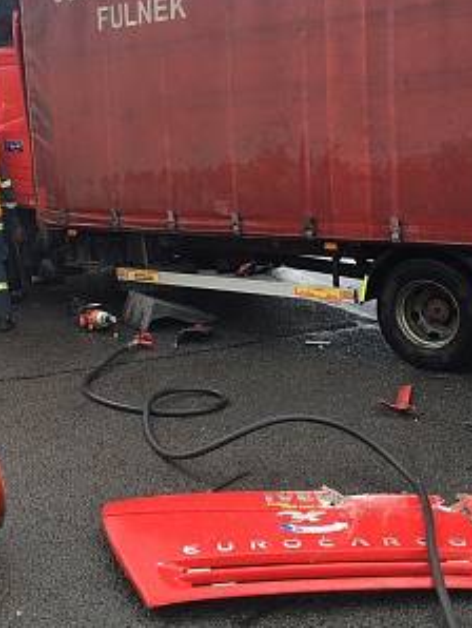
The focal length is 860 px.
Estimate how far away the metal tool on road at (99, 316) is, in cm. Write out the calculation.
Edge pixels: (77, 319), (117, 319)
True span ≈ 32.0 cm
Span in pixels = 117 - 77 = 40 px
Depth = focal length × true span / span in pixels = 860 × 32.0 / 40 = 688.0 cm
